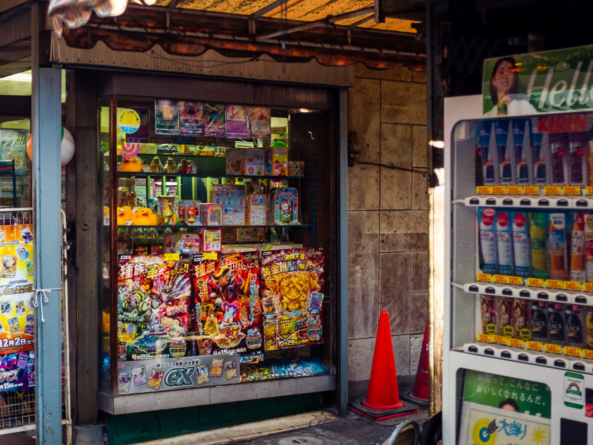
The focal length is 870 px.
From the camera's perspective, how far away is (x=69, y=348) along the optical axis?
752 cm

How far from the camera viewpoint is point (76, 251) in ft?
25.0

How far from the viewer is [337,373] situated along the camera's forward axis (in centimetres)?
901

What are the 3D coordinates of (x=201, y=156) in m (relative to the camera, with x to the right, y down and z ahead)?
(-0.92, -0.64, 8.48)

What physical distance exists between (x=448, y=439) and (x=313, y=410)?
15.8 feet

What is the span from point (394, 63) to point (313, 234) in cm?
211

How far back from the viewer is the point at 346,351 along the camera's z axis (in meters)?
9.04

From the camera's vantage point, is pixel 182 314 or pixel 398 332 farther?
pixel 398 332

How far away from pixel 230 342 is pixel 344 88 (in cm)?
282

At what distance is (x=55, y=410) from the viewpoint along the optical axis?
23.9ft

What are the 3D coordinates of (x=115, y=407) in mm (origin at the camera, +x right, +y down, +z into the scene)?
(-1598, 1631, 7602)

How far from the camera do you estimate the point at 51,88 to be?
721 cm

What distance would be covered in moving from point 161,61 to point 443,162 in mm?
3769

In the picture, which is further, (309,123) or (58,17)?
(309,123)

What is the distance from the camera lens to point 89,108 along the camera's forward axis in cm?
767

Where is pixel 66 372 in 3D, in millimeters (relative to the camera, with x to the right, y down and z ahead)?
(-1954, 1271, 7322)

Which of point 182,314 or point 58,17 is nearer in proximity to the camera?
point 58,17

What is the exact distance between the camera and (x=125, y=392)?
7763mm

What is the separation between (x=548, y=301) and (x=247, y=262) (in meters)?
4.75

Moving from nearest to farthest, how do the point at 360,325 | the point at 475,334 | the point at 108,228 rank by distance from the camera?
1. the point at 475,334
2. the point at 108,228
3. the point at 360,325

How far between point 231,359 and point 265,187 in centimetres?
177

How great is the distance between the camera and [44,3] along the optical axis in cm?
727

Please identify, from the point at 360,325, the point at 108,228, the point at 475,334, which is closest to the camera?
the point at 475,334
